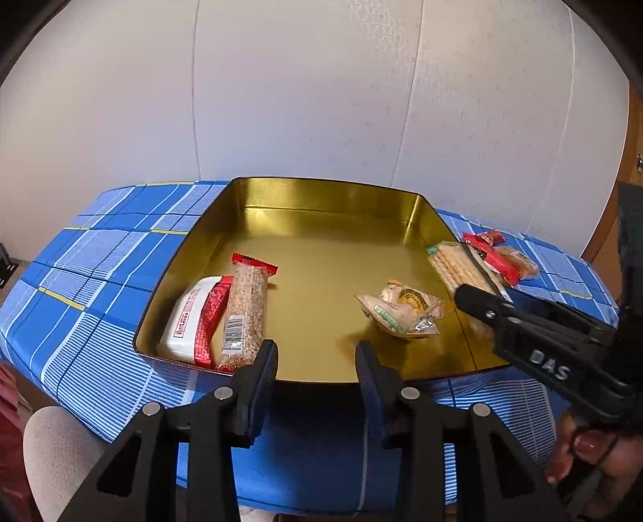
Operator: Can you see whether the gold tin at x=322, y=188 or the grain bar at x=245, y=316 is farther from the camera?
Robot: The gold tin
Operator: please estimate depth for the point at x=308, y=315
Robot: 221 millimeters
Operator: The point at x=348, y=210 is further than the point at x=317, y=349 by how much?
Robot: 152 millimeters
Operator: What is the depth value of the point at x=492, y=404?
Robot: 160 millimeters
Operator: Let me know the depth of the point at x=130, y=293.
Robot: 217 millimeters
